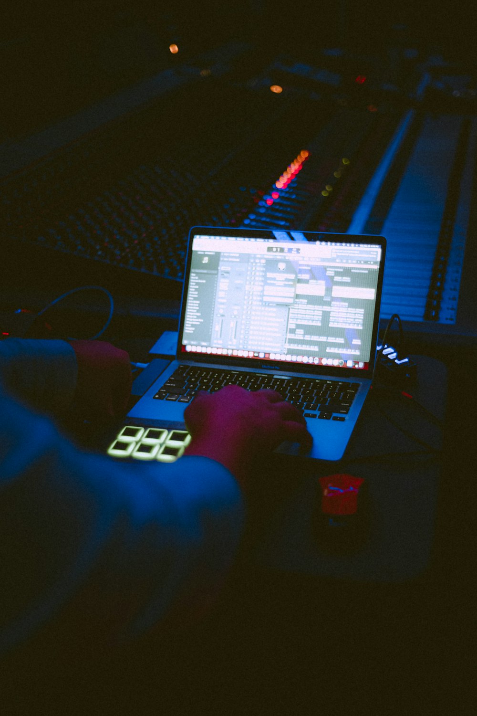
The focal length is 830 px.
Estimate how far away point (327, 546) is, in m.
0.887
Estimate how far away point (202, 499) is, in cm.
76.7
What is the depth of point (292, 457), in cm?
100.0
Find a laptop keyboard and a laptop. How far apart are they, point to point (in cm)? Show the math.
Laptop keyboard: at (288, 388), depth ≈ 112.6 cm
Laptop: at (277, 327), depth ≈ 116.8 cm
Gap across the image ≈ 8.5 cm
Depth gap = 116.8 − 112.6 = 4.2 cm
Total distance = √(gap across the image² + depth gap²) = √(8.5² + 4.2²) = 9.5 cm
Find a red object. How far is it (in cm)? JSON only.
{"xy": [339, 493], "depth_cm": 89.3}
